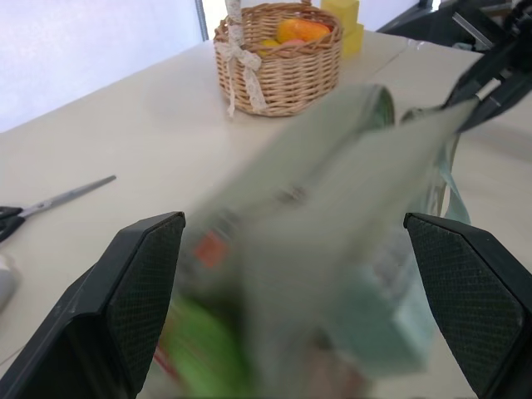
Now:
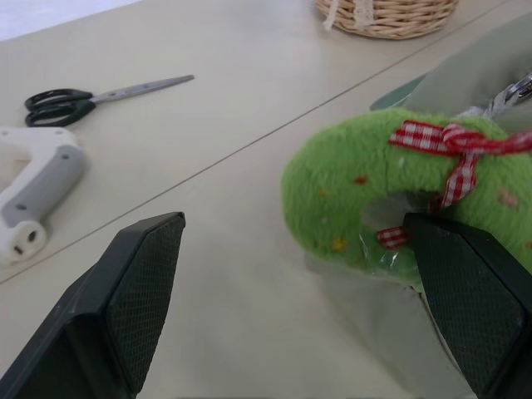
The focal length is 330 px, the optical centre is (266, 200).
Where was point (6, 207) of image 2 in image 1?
out of view
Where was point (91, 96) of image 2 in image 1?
[20, 210]
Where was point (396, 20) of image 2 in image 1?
[286, 102]
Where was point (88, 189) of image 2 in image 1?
[17, 306]
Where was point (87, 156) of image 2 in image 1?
[17, 272]
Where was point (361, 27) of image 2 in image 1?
[258, 111]
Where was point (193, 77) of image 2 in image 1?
[115, 177]
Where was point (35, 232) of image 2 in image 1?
out of view
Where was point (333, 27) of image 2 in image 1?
[238, 111]
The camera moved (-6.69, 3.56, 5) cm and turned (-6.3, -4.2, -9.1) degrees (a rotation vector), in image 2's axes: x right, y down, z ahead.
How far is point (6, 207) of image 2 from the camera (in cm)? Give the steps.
In image 1: out of view, so can't triangulate
Depth ≈ 22.0 cm
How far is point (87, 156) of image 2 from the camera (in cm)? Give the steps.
In image 1: (17, 272)
Lens distortion: small
With the camera's turn undone = (17, 272) rotated by (6.3, 4.2, 9.1) degrees = (51, 197)
Disparity in y = 197 − 156 = 41 px
Pixels from centre = 197 − 200 = -3 px
Depth = (focal length × move down − pixels from centre × move ahead) / disparity = (330 × 3.56 − (-3) × 5) / 41 = (1174.8 − (-15)) / 41 = 1189.8 / 41 = 29.0 cm
